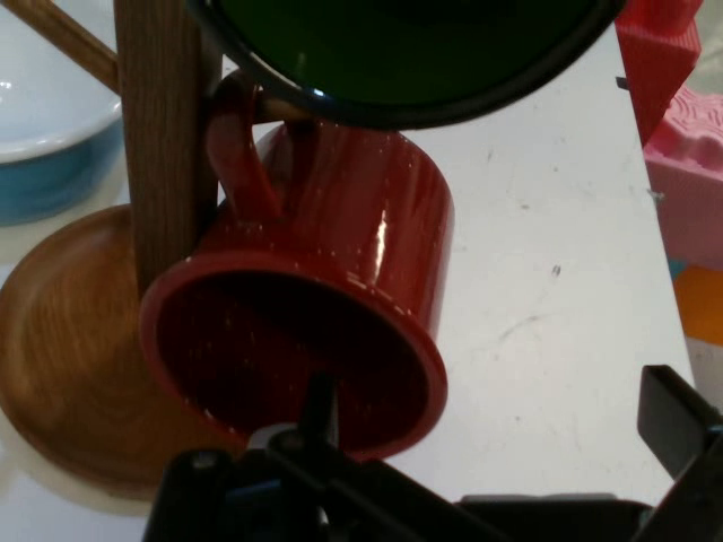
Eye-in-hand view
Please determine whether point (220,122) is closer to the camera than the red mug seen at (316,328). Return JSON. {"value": true}
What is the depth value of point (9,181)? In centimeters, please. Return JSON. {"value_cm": 29.8}
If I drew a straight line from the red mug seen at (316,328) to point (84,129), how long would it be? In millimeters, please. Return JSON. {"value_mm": 130}
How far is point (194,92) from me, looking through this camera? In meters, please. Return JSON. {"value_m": 0.193}
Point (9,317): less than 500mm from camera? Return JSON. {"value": true}
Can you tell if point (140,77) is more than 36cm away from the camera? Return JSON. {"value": false}
